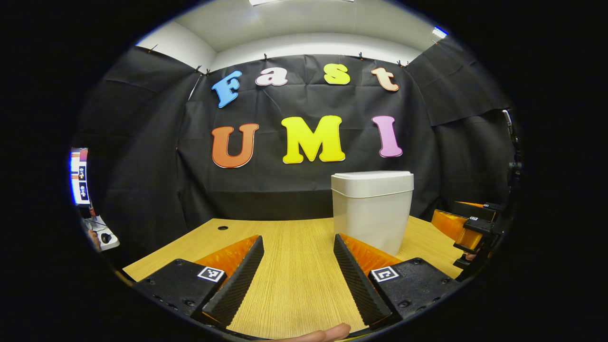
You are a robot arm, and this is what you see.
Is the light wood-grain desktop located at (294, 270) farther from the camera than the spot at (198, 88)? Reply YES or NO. NO.
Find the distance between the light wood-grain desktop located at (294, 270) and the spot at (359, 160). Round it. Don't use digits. Sixty-seven centimetres.
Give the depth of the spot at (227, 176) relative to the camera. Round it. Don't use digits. Seventy-four centimetres.
